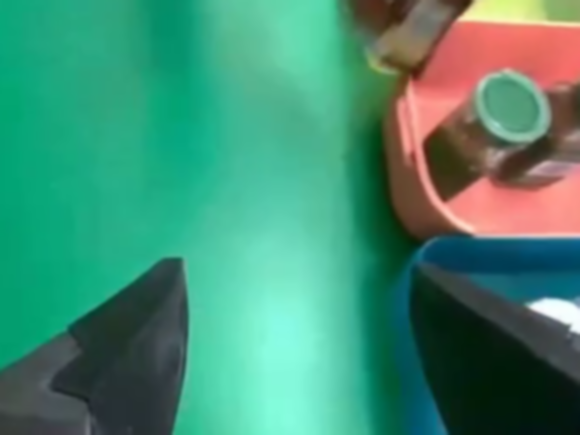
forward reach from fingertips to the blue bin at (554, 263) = 22.9 cm
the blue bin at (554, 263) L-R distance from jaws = 18.9 cm right
